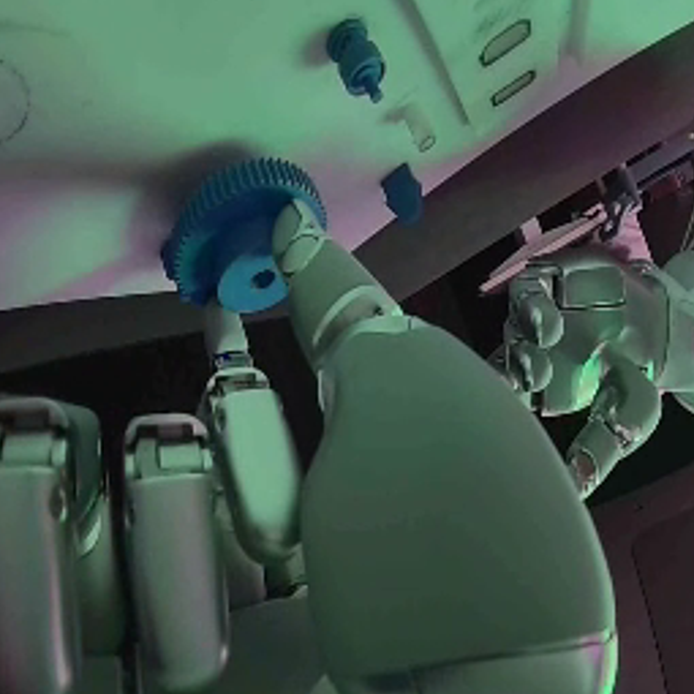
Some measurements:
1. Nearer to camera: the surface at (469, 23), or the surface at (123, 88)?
the surface at (123, 88)
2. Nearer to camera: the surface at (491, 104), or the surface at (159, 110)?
the surface at (159, 110)
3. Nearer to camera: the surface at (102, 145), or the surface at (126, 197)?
the surface at (102, 145)
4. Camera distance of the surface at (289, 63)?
10.1 cm
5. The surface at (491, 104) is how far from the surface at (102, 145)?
16.7 cm
